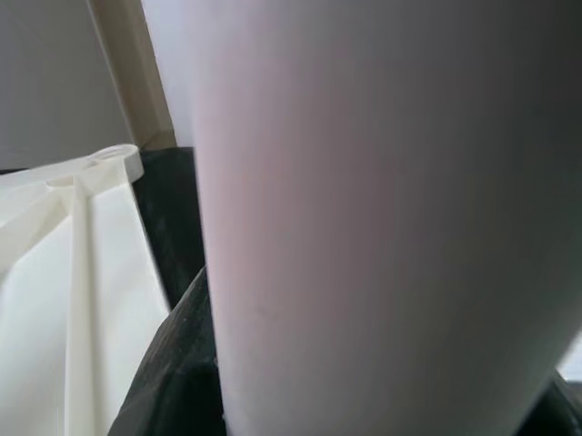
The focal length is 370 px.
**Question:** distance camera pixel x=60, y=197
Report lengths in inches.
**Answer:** 16.1 inches.

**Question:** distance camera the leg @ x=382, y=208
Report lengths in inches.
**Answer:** 2.0 inches.

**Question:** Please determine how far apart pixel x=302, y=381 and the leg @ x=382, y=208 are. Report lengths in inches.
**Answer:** 1.3 inches.

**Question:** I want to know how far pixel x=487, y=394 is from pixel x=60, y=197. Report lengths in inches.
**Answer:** 17.8 inches.

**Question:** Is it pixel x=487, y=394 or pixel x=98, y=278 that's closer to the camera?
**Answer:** Pixel x=487, y=394.

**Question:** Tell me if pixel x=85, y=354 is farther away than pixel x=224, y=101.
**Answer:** Yes.

